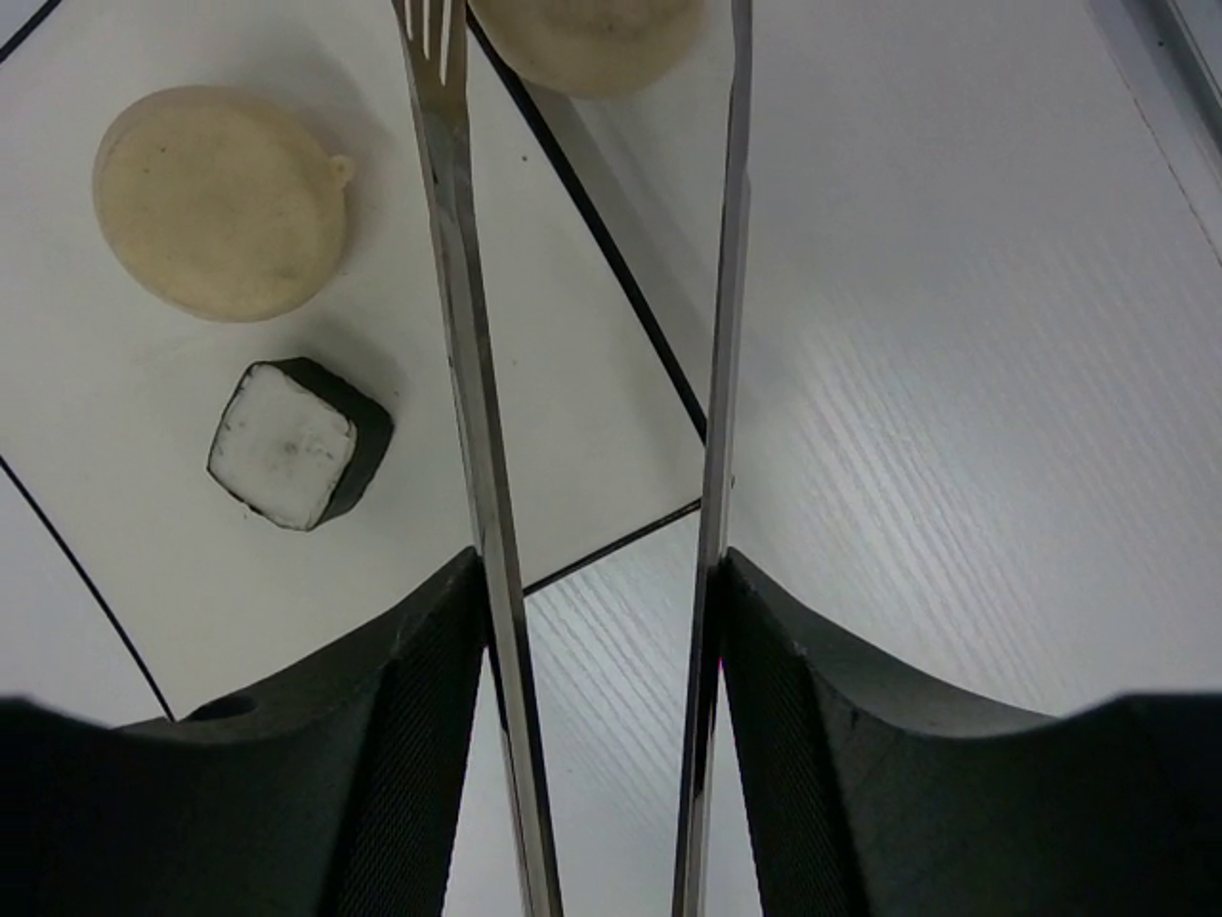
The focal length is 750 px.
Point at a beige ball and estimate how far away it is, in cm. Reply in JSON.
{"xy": [218, 195], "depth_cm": 18.4}
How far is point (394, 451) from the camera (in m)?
0.234
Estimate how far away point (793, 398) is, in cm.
21.7
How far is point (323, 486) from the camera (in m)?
0.214
